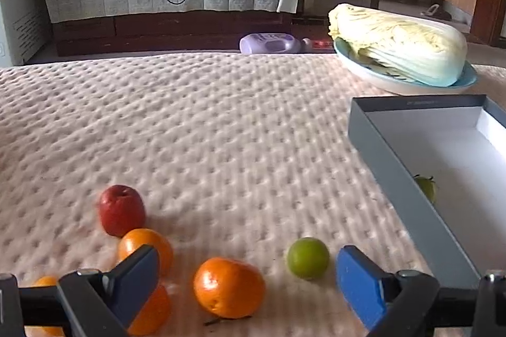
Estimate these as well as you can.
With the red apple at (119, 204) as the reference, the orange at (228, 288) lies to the right in the picture.
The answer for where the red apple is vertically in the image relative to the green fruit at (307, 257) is up.
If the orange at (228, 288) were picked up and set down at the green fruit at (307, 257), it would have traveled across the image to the right.
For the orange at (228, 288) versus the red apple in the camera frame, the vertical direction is down.
